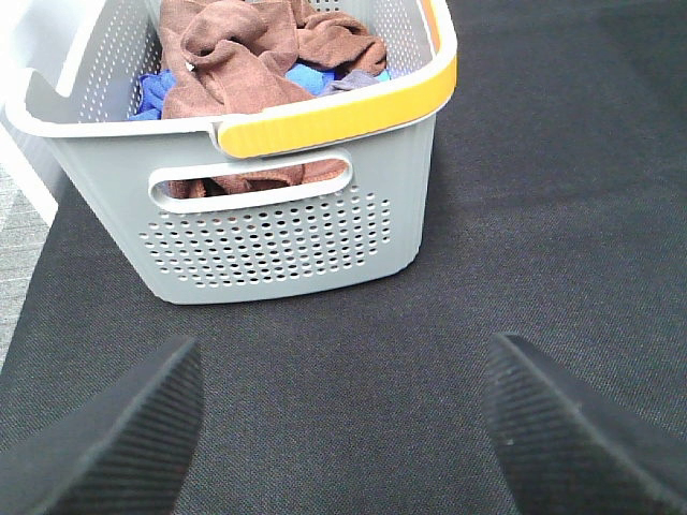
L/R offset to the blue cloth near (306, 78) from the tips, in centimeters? 2.7 centimeters left
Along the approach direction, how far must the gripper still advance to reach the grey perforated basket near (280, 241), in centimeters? about 23.6 centimeters
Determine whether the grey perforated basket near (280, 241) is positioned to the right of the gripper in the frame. no
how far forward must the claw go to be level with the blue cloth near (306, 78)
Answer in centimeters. about 42.0 centimeters
